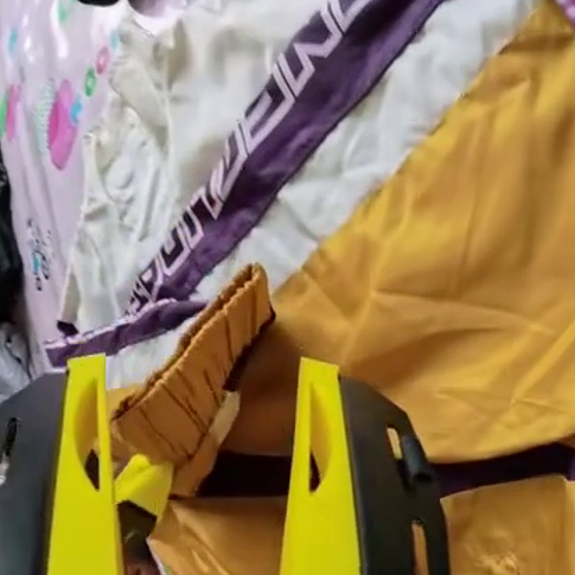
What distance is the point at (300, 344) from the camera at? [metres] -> It's about 0.234 m away.
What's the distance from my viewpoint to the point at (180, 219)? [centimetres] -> About 30.3 cm.
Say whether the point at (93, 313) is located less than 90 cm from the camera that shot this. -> Yep.
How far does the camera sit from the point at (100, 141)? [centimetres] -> The depth is 38.8 cm.
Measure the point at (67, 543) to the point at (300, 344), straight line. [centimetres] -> My estimate is 18.9 cm.
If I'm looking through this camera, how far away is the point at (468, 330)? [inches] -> It's about 6.8 in away.
